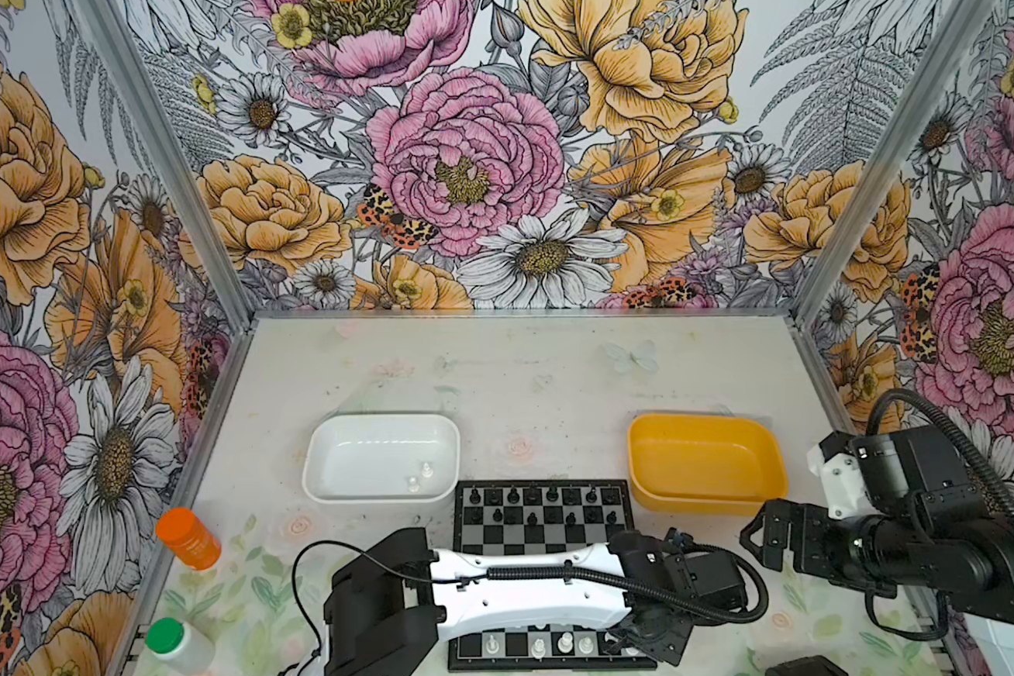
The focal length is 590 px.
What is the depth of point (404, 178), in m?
1.052
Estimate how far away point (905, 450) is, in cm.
46.4
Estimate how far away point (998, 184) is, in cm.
80.2
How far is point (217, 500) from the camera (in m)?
0.969
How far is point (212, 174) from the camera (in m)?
1.038
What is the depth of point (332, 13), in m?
0.852
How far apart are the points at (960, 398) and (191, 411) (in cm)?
126.7
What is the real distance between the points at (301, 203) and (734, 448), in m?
0.892
